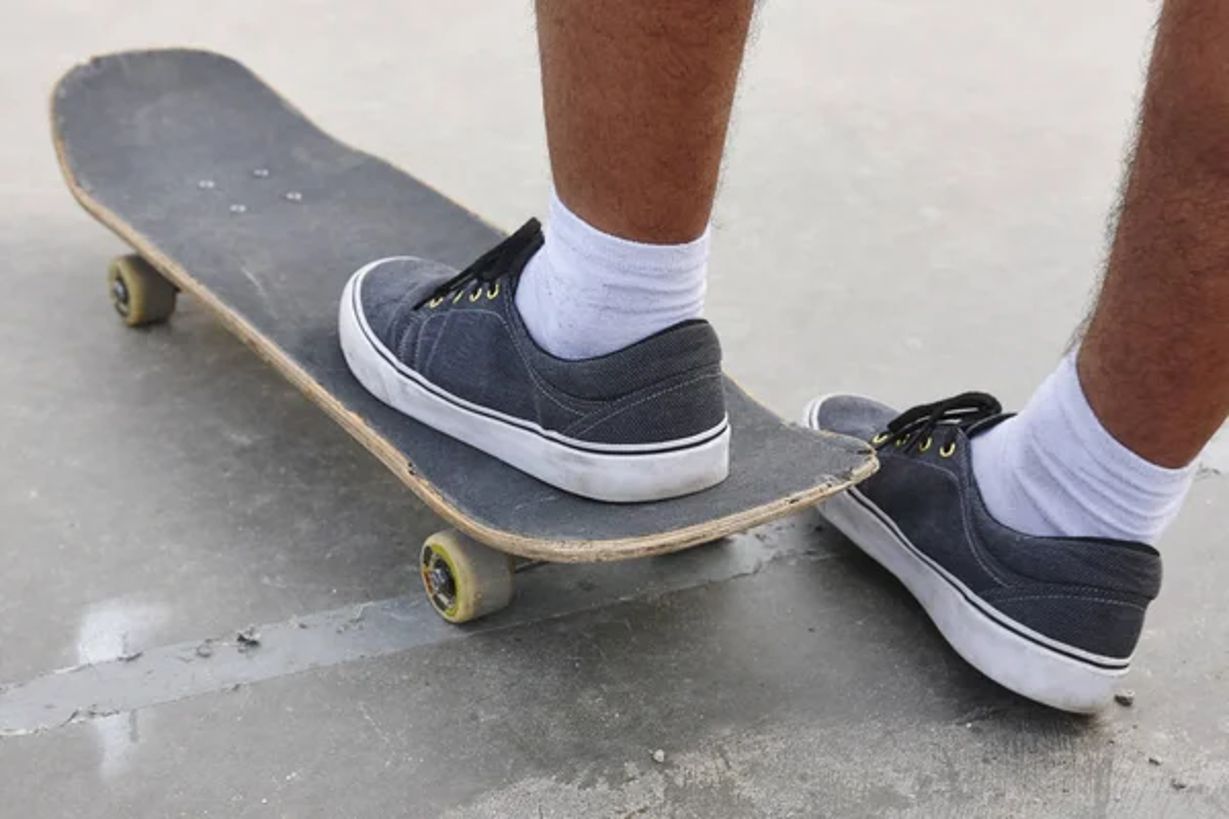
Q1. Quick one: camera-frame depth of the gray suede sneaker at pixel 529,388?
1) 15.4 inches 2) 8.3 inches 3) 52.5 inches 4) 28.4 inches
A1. 3

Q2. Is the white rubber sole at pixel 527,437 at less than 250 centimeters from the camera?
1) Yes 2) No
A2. 1

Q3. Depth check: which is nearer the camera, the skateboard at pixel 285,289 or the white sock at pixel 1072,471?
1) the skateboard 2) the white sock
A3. 2

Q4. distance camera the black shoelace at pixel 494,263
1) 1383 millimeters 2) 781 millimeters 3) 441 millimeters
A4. 1

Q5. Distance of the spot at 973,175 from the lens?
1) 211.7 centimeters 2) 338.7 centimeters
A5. 1

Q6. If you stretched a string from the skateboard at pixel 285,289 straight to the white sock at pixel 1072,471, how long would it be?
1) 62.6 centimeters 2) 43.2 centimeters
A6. 1

